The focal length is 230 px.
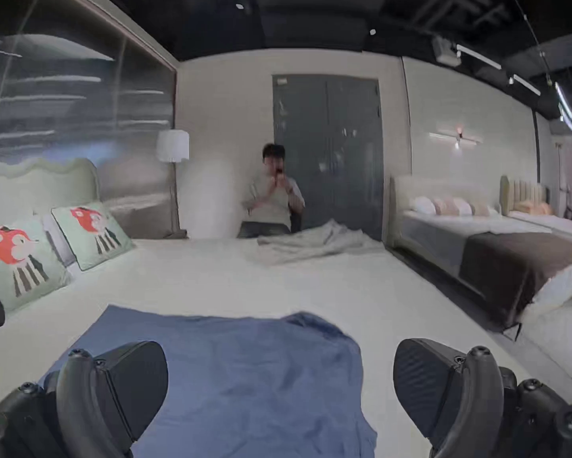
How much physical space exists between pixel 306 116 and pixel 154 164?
194.6 cm

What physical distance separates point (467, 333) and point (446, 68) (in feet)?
13.265

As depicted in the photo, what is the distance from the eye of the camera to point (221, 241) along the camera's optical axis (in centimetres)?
128.2

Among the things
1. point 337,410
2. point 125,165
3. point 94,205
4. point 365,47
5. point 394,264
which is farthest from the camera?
point 365,47

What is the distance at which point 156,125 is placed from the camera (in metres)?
2.246

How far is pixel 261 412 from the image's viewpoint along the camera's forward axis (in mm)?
259

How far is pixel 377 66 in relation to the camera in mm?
2474

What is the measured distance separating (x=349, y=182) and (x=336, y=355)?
2.683 meters

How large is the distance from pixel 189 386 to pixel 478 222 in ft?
8.662

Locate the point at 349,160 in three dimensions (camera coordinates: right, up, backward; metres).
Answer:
(0.815, 0.882, -2.758)

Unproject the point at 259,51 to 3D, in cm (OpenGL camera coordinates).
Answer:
(-35.5, 241.1, -244.3)

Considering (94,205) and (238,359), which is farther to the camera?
(94,205)

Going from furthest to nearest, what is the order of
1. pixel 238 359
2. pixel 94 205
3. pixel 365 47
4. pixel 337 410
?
pixel 365 47 → pixel 94 205 → pixel 238 359 → pixel 337 410

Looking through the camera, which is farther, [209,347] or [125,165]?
[125,165]

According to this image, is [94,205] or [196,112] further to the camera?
[196,112]

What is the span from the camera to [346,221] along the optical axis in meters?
2.918

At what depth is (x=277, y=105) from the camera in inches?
102.84

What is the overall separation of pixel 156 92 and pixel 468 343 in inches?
129.54

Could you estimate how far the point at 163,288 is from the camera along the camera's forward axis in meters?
0.677

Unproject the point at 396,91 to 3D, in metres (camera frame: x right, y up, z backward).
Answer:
(1.536, 1.930, -2.540)

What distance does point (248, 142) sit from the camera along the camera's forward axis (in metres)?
2.695

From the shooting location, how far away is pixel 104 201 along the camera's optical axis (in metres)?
1.500

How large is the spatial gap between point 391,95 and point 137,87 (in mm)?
3149
